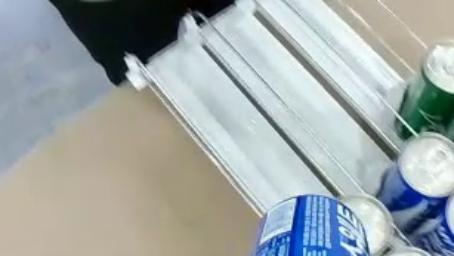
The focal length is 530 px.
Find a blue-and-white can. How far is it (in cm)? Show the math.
Position in the image: (429, 170)
Endpoints: (395, 162), (446, 200)
Span in pixels = √((446 - 395)² + (200 - 162)²) = 64 px
Physical span ≈ 4.8 cm
Depth = focal length · physical span / span in pixels = 530 · 4.8 / 64 = 39.8 cm
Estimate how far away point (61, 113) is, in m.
1.486
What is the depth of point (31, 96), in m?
1.497
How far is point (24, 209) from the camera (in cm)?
51.0
